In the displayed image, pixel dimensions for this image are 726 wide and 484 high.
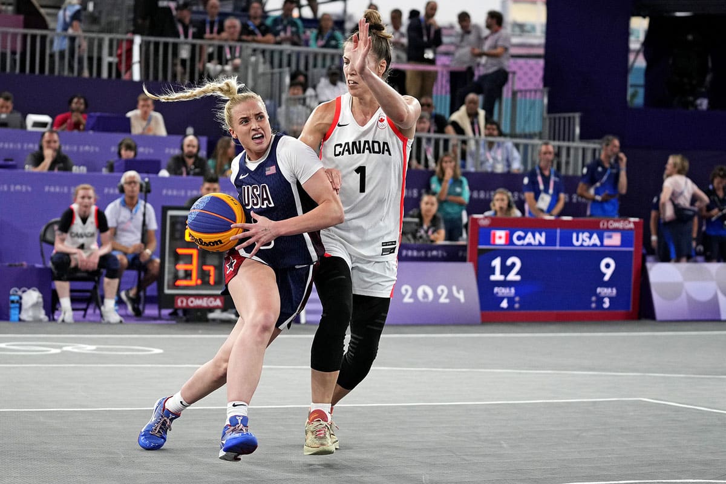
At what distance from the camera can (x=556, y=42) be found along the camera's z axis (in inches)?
871

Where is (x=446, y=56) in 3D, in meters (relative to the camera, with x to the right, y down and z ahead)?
(1.91, -4.26, 26.84)

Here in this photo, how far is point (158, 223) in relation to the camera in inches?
606

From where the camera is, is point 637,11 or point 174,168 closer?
point 174,168

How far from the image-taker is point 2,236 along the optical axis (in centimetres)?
1444

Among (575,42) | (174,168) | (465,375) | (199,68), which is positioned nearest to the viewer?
(465,375)

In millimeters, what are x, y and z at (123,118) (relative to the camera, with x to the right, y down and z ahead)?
(-3305, -1696, 16094)

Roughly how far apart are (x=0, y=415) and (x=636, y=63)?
66.3ft

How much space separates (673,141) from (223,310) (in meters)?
11.0

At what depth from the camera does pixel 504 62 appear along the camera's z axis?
20.2 m

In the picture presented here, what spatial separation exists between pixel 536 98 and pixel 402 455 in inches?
622

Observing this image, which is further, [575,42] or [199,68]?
[575,42]

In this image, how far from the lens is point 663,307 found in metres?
16.0

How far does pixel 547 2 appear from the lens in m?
22.7

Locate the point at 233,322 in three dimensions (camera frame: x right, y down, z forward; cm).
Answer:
(-151, 94, 1359)

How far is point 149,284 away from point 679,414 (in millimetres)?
8069

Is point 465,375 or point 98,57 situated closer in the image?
point 465,375

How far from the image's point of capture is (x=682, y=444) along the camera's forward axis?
649 centimetres

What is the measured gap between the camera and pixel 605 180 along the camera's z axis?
17391mm

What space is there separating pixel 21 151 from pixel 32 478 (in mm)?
11068

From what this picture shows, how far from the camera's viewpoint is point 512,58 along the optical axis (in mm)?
26844

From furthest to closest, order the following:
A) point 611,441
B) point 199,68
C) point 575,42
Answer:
1. point 575,42
2. point 199,68
3. point 611,441

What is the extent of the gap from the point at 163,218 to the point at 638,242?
262 inches
